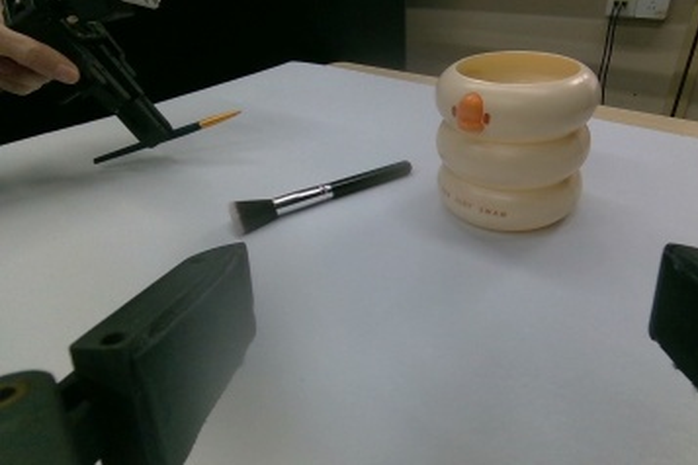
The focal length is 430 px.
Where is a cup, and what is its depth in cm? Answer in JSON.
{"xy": [517, 137], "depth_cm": 24.5}
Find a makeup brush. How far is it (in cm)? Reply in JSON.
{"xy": [319, 194], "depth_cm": 32.9}
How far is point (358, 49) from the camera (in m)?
1.374
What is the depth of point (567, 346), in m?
0.210
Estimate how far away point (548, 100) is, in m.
0.235
